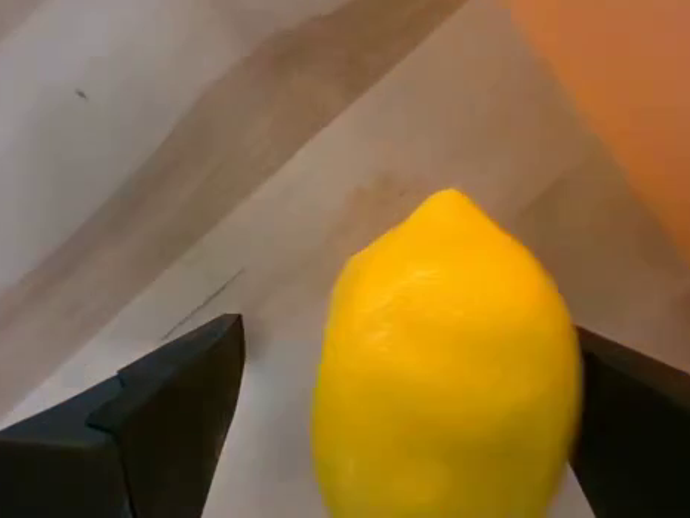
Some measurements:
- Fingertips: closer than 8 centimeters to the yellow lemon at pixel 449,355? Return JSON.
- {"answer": true}
